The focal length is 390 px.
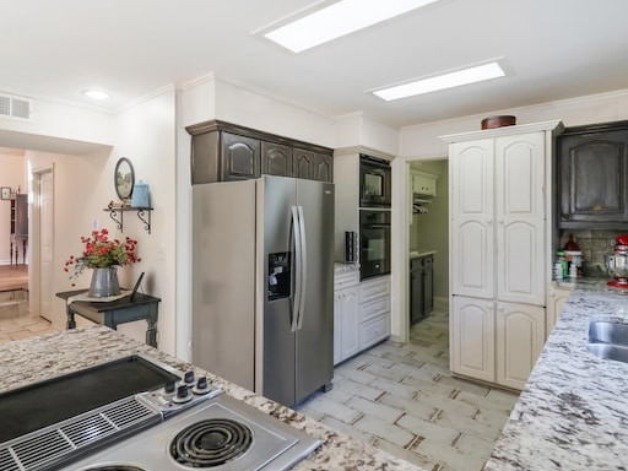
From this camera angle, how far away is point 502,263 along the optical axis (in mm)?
3385

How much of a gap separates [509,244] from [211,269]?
8.02ft

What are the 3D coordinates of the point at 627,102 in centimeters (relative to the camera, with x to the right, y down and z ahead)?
(249, -106, 328)

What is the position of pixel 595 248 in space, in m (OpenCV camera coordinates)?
(2.44, 0.11, 3.55)

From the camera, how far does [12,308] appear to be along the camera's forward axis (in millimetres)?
5190

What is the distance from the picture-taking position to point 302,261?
287 cm

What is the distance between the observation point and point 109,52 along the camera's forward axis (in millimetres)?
2430

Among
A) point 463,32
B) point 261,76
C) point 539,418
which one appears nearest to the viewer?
point 539,418

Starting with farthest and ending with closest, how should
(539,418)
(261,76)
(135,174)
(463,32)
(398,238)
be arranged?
1. (398,238)
2. (135,174)
3. (261,76)
4. (463,32)
5. (539,418)

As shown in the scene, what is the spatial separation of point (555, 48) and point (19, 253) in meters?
9.81

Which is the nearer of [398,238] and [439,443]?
[439,443]

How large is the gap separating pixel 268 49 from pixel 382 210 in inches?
94.0

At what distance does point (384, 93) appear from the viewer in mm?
3343

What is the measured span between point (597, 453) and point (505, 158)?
2850 mm

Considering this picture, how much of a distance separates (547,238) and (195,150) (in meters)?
2.88

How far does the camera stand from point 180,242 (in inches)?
121

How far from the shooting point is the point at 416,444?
8.32 ft

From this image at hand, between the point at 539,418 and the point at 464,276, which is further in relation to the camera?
the point at 464,276

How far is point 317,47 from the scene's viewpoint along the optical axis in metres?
2.41

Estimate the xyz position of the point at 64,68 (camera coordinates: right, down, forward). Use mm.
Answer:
(-1734, -1161, 2648)

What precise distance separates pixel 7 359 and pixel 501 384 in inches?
136

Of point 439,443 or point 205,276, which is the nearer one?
point 439,443

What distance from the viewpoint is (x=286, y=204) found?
2.79 meters
